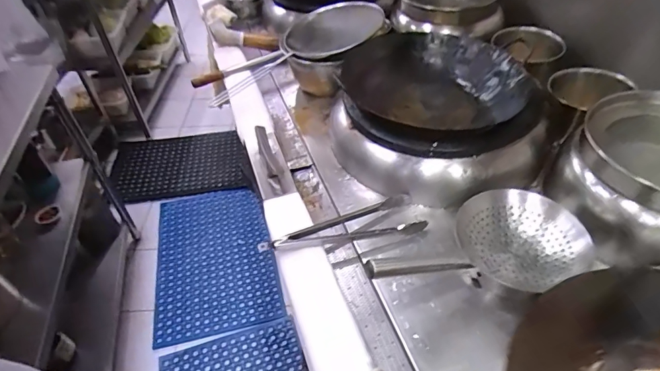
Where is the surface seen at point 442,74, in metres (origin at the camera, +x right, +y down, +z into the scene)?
(0.304, -0.301, 1.109)

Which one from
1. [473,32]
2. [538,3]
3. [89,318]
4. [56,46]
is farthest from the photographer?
[56,46]

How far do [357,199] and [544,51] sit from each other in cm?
69.0

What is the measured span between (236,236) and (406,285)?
1.308m

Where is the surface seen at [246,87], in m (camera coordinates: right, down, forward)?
(-0.228, -0.266, 1.117)

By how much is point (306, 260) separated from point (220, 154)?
177.4cm

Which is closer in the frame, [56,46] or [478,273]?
[478,273]

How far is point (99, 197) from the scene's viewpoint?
1.763 meters

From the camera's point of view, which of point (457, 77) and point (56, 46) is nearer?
point (457, 77)

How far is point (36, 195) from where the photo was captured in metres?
1.463

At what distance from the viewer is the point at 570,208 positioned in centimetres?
89.7

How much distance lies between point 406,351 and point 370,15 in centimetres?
93.0

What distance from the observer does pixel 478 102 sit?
1.056 metres

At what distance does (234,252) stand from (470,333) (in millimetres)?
1349

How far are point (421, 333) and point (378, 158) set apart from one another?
0.434 metres

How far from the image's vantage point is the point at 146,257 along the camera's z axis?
1858 millimetres

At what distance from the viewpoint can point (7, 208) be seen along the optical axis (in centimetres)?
129.5

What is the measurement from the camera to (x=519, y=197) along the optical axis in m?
0.827

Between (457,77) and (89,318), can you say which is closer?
(457,77)

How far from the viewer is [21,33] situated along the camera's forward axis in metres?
1.859

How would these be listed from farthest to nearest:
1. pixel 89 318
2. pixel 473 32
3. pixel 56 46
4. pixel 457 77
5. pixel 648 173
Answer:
pixel 56 46 → pixel 89 318 → pixel 473 32 → pixel 457 77 → pixel 648 173

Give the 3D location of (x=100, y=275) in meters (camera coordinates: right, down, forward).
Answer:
(-0.961, 0.378, 1.717)

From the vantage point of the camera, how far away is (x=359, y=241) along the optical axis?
2.806 feet
